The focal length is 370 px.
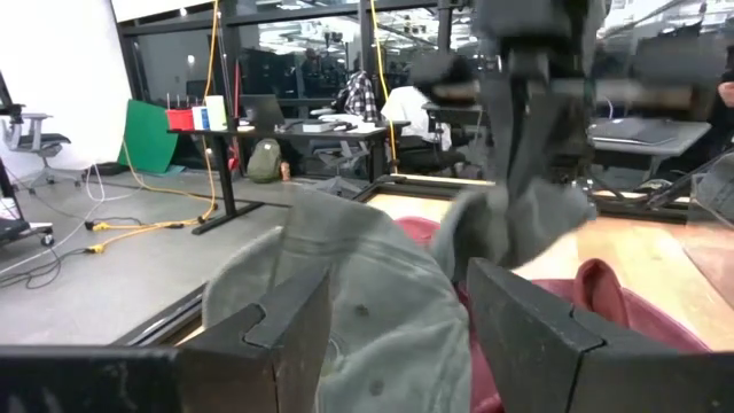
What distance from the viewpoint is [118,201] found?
292.1 centimetres

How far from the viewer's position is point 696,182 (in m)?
0.489

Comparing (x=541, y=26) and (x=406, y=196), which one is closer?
(x=541, y=26)

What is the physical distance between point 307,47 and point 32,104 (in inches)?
84.86

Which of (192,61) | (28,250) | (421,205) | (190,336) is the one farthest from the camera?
(192,61)

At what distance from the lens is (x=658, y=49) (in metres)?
0.209

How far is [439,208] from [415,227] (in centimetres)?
20.2

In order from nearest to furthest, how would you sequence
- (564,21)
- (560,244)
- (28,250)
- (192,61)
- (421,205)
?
(564,21), (560,244), (421,205), (28,250), (192,61)

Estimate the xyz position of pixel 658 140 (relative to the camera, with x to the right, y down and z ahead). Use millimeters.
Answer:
(772, -186, 981)

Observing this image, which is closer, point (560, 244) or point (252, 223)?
point (560, 244)

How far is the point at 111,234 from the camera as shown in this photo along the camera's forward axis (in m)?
2.325

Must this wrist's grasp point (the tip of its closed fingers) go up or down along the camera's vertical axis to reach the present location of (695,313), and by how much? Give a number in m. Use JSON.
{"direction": "down", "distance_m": 0.093}

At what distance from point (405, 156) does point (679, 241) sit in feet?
7.198

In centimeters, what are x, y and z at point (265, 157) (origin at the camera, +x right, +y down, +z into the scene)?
(-95.9, -47.9, 339.4)

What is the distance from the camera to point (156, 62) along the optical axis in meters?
3.444

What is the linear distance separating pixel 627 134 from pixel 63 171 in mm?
3841

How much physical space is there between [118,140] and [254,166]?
1321 millimetres

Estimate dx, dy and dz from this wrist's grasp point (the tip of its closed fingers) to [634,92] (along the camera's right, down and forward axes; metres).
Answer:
(0.151, -0.091, 0.114)

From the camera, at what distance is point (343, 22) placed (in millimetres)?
3145

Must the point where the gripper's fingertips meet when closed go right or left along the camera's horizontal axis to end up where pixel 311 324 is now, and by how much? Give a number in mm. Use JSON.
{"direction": "left", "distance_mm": 23}

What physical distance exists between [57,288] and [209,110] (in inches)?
47.20

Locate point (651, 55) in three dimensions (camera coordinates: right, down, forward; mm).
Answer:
(160, -87, 208)

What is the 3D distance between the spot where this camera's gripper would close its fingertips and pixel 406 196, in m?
0.667

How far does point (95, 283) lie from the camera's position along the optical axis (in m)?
1.775

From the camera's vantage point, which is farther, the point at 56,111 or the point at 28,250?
the point at 56,111

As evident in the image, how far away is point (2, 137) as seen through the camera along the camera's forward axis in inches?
103.03

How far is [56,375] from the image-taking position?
0.113ft
